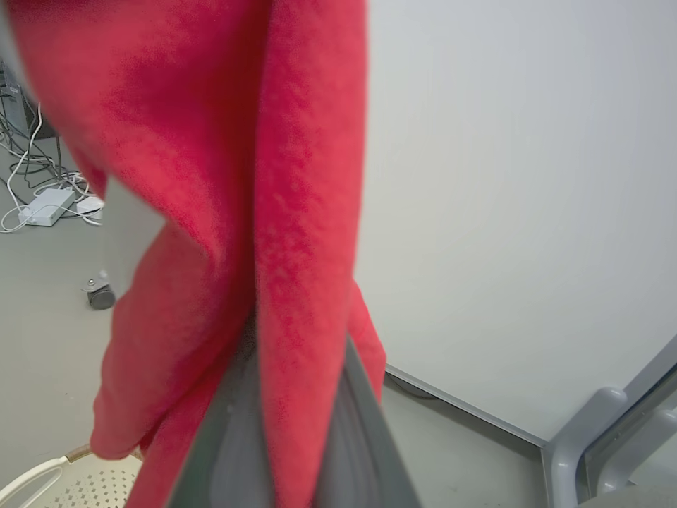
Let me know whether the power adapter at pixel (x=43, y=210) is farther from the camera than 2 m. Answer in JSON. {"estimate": false}
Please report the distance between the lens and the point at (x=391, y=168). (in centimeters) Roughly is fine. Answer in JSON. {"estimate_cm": 56}
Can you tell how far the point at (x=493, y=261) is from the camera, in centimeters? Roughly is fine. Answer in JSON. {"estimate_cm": 56}
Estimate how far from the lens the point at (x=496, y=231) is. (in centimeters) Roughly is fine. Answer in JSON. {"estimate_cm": 54}
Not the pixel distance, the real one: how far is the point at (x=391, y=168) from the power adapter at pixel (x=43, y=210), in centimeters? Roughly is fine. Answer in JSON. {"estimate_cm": 107}
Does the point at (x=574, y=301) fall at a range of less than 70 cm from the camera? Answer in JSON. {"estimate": true}
